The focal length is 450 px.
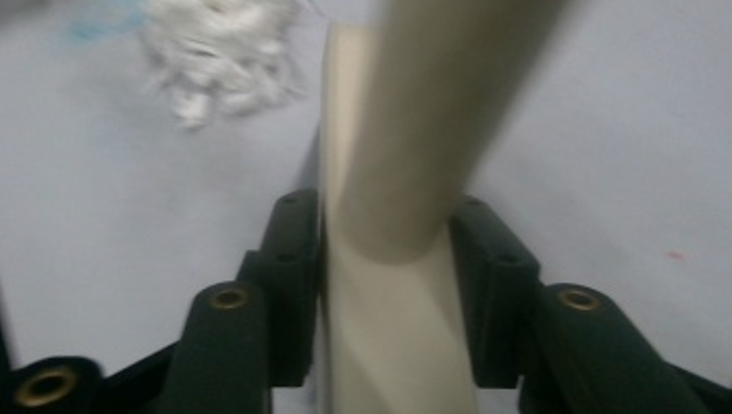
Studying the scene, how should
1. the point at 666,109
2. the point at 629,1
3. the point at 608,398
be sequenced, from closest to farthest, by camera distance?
the point at 608,398 < the point at 666,109 < the point at 629,1

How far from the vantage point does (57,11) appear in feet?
0.932

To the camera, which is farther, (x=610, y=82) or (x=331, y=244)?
(x=610, y=82)

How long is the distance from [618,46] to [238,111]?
19.2cm

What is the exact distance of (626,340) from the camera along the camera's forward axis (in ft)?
0.207

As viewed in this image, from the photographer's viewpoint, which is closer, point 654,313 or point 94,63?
point 654,313

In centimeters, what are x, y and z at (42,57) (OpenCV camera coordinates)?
(-19.6, -9.1, 26.2)

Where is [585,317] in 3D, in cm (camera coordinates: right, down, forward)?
(3.2, 1.6, 6.8)

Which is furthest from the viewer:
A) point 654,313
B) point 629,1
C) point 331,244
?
point 629,1

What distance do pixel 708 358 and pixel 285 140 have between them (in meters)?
0.185

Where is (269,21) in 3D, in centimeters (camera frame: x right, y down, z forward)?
(-5.6, -10.7, 25.9)

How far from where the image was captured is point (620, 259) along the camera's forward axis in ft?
0.582

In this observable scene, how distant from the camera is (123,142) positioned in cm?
22.3

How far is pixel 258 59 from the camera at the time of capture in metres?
0.244

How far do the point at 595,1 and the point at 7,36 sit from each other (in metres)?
0.352

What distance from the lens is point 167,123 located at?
227 mm

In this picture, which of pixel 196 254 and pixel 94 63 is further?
pixel 94 63

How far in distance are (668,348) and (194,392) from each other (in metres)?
0.168

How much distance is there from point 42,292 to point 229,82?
133mm

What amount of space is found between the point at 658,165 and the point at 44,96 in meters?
0.311

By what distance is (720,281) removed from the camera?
171 mm

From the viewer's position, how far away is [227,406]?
0.050 metres

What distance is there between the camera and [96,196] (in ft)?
0.682
